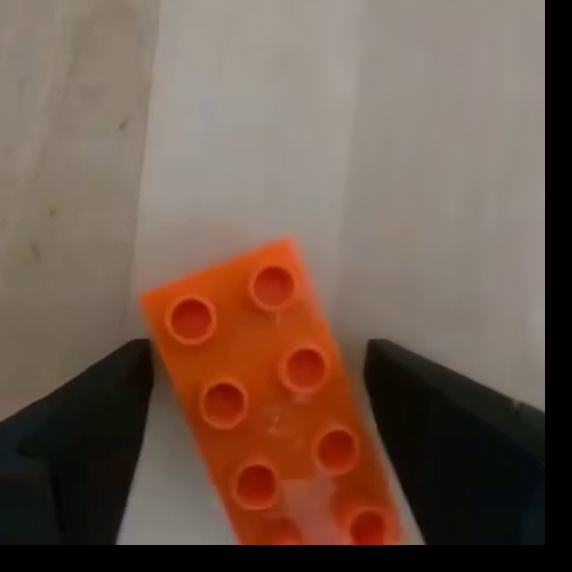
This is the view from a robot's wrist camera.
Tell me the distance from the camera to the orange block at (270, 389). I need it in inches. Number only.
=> 3.6
